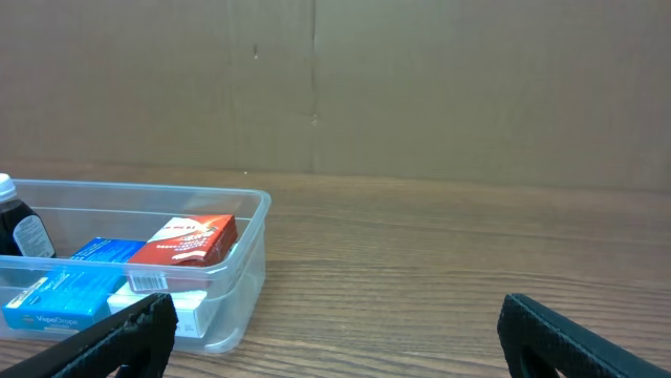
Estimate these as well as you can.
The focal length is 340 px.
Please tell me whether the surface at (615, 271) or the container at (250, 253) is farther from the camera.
The surface at (615, 271).
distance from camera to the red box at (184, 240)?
32 cm.
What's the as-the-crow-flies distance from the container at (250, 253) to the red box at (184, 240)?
7 cm.
